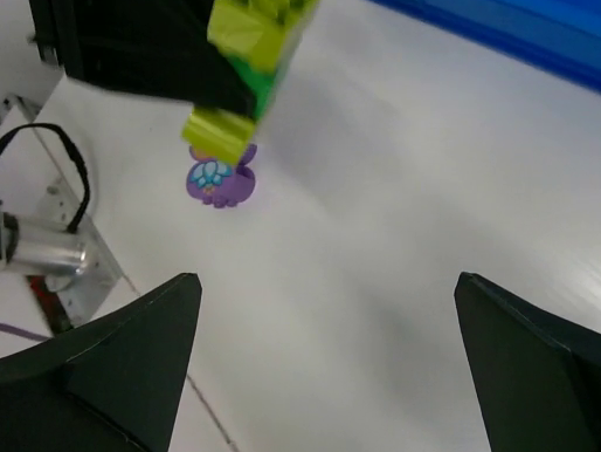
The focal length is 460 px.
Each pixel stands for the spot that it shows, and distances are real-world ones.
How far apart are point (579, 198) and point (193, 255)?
358 mm

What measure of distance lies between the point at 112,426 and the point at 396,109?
35.1 centimetres

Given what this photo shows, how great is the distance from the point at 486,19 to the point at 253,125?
0.694ft

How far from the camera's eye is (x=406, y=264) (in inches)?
14.27

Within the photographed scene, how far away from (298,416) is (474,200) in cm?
22.8

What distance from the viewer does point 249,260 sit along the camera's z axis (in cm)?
44.7

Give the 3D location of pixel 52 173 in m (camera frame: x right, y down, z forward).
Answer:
(-0.335, -0.071, 0.645)

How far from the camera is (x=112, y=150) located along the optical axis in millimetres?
594

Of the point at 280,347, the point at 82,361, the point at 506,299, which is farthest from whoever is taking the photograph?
the point at 280,347

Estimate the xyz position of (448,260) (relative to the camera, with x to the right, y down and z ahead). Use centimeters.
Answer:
(11.3, 2.6, 34.5)

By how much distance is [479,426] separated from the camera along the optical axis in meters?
0.312

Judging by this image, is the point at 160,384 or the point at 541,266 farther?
the point at 541,266

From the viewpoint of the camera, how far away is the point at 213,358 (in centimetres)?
44.8

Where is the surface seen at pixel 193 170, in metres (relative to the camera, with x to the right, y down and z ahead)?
(-0.106, -0.055, 0.466)

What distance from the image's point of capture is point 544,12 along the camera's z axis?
0.259 metres

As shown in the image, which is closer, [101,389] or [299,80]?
[101,389]

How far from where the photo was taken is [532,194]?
321mm

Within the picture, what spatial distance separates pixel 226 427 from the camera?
1.391ft

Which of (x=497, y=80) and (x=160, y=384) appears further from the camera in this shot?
(x=497, y=80)

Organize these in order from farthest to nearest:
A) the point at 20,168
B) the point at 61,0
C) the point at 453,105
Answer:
the point at 20,168
the point at 453,105
the point at 61,0

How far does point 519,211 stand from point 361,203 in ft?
0.420

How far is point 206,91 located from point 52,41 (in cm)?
7.1

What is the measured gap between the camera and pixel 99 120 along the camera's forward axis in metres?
0.623
